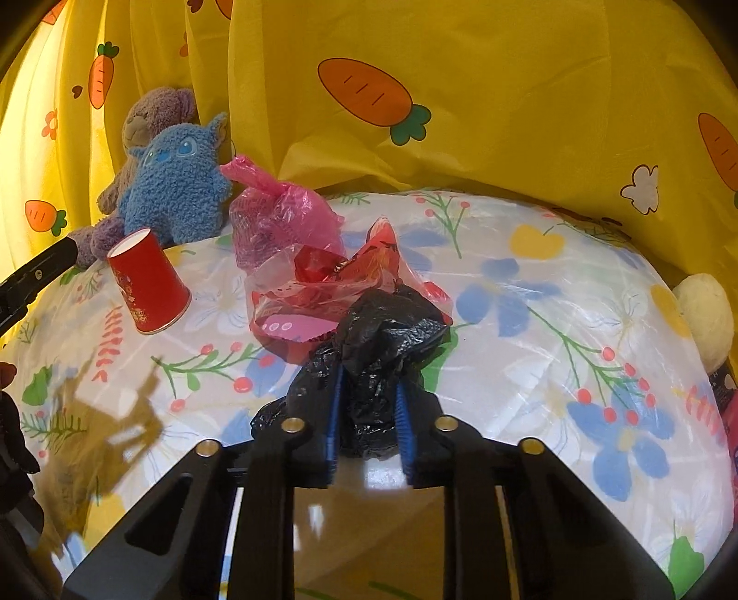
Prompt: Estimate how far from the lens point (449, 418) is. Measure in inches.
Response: ~3.1 inches

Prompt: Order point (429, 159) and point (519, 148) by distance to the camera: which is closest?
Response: Point (519, 148)

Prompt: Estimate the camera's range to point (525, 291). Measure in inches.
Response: ~8.7 inches

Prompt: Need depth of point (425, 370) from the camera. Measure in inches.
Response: ~6.9 inches

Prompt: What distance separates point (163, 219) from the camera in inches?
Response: ~12.1 inches

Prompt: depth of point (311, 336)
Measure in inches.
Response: ~6.5 inches

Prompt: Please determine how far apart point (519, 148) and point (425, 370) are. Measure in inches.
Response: ~10.2 inches

